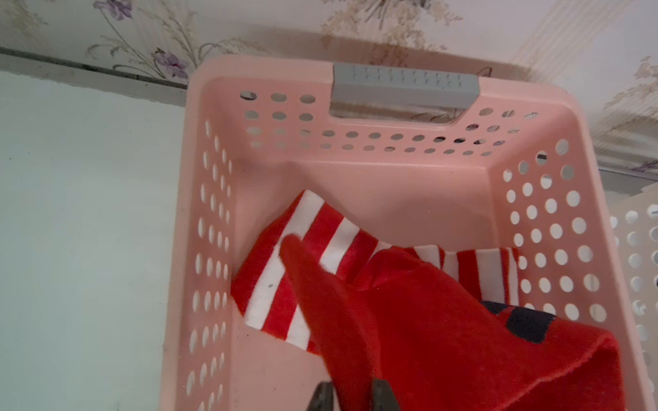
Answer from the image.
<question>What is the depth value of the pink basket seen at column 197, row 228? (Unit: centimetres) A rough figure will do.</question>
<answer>Maybe 14 centimetres.</answer>
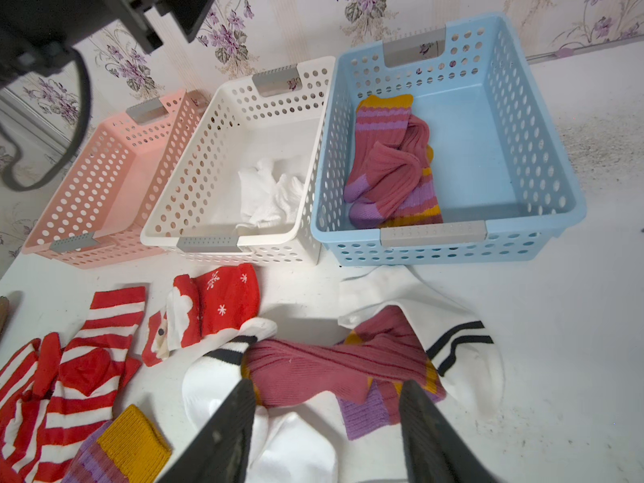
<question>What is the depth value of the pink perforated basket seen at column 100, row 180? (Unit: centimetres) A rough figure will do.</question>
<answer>Maybe 52 centimetres.</answer>
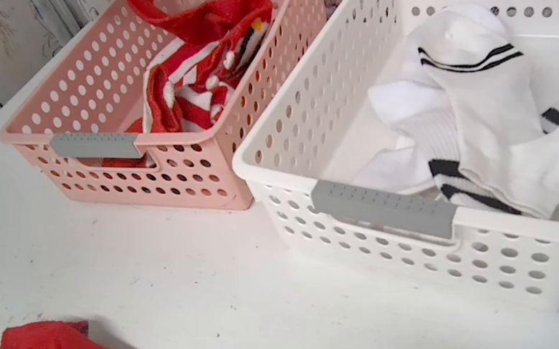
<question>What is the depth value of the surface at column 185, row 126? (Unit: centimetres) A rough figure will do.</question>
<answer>Maybe 45 centimetres.</answer>
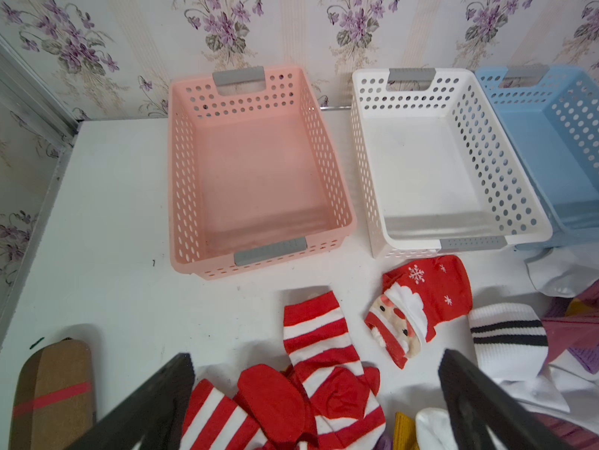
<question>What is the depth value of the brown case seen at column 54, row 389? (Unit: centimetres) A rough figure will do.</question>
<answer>Maybe 27 centimetres.</answer>
